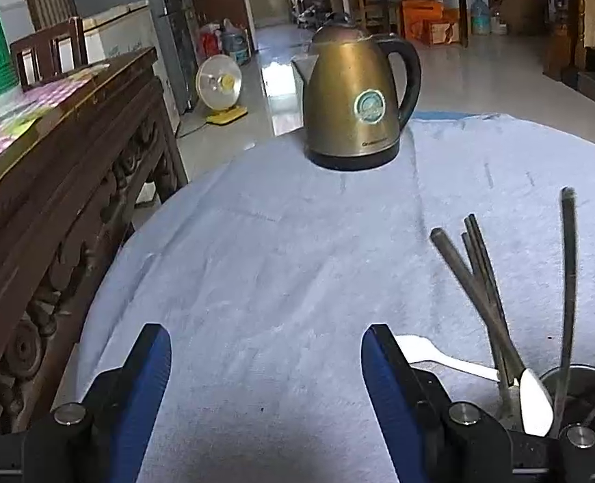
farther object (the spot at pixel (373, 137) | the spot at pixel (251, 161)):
the spot at pixel (251, 161)
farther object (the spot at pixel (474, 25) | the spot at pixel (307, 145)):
the spot at pixel (474, 25)
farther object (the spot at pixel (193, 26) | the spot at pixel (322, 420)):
the spot at pixel (193, 26)
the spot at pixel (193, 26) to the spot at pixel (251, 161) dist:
3316 mm
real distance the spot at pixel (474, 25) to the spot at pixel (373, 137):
4463 mm
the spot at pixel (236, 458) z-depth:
299 mm
